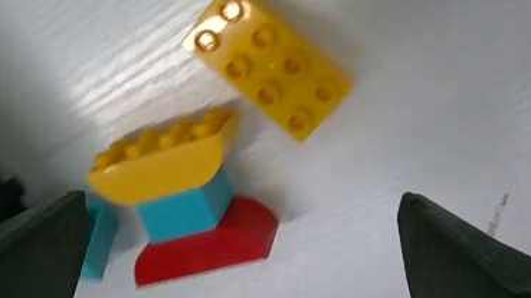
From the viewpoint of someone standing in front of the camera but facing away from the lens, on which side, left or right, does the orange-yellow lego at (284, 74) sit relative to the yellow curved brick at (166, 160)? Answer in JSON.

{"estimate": "right"}

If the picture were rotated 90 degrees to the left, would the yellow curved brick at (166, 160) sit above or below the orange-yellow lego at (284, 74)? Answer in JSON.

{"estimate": "below"}

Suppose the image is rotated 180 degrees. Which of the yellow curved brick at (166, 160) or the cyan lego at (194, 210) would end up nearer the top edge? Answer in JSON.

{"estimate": "the cyan lego"}

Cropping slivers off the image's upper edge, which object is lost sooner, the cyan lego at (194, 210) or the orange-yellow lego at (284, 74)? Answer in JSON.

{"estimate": "the orange-yellow lego"}

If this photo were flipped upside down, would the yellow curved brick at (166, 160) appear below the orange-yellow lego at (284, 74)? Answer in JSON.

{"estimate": "no"}

